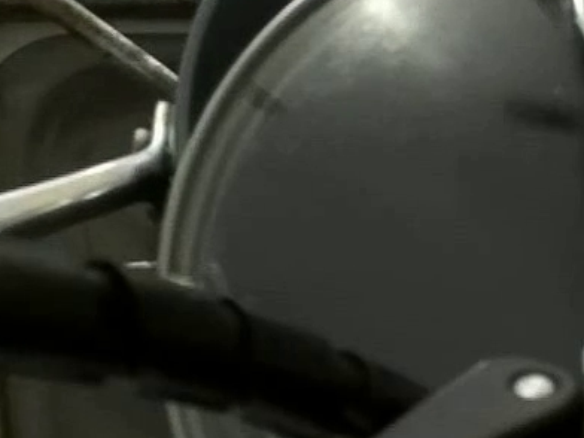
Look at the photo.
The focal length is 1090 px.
Work out whether the spot at pixel (20, 142) or the spot at pixel (556, 273) is the more distant one. The spot at pixel (20, 142).
Find the distance between the spot at pixel (270, 63) and the camera. 201 mm.
Which has the larger distance to the camera, the spot at pixel (200, 79) or the spot at pixel (541, 283)? The spot at pixel (200, 79).
